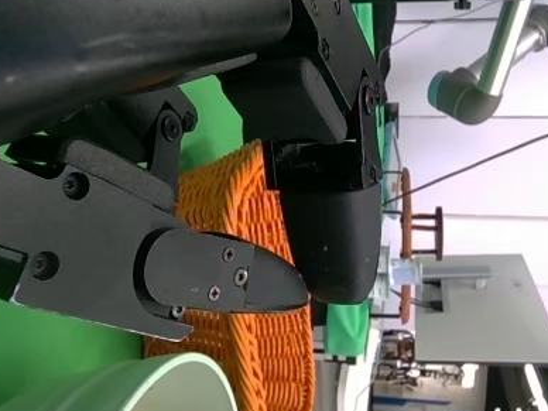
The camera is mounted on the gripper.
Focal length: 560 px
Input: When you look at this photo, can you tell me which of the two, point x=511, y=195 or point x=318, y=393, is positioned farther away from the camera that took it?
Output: I think point x=511, y=195.
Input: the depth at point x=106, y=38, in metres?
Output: Depth: 0.07 meters.
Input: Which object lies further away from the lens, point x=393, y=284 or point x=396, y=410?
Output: That would be point x=396, y=410.
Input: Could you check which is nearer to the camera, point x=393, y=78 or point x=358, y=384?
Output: Going with point x=358, y=384.
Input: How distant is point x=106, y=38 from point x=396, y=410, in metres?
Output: Somewhere around 6.54 meters.
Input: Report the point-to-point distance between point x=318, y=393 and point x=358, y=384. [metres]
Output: Best guess: 0.20 meters.
